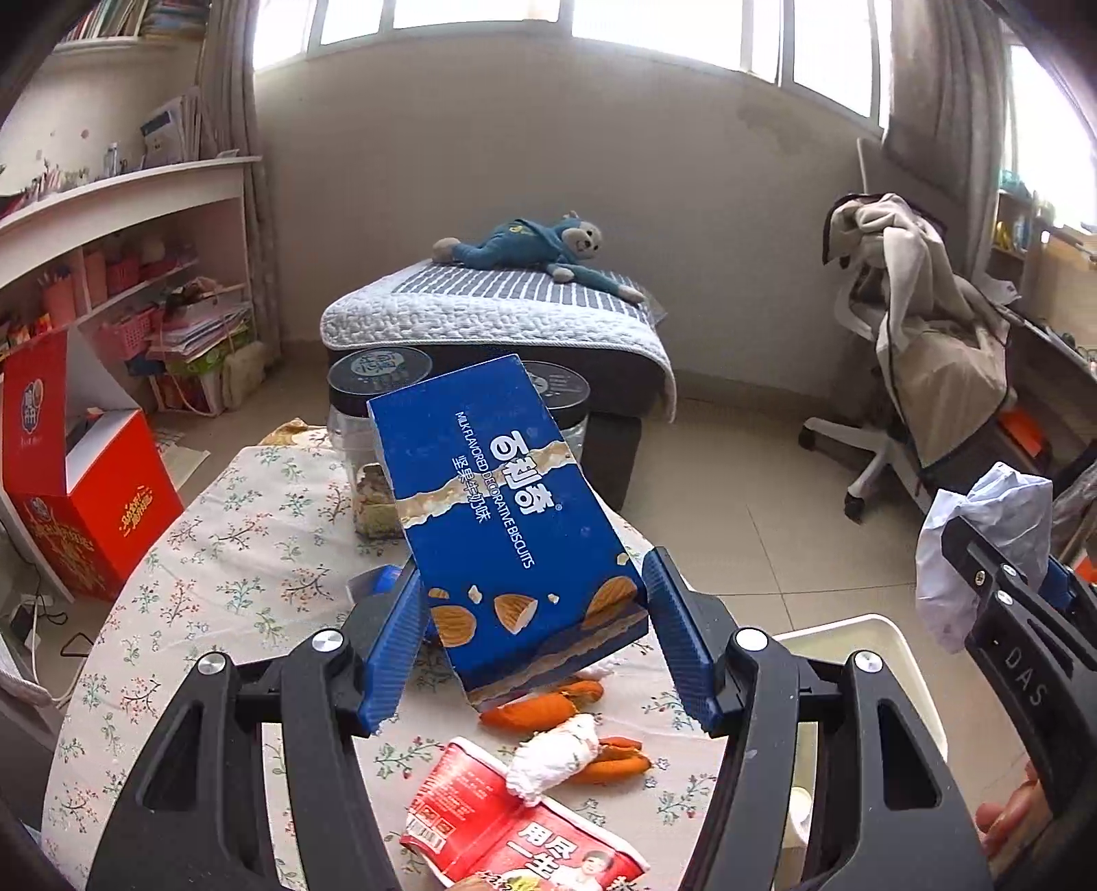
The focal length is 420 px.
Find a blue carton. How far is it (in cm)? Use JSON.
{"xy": [531, 582], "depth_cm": 10.5}
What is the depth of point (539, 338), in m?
0.589
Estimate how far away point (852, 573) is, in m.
0.725
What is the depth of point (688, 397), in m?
1.294
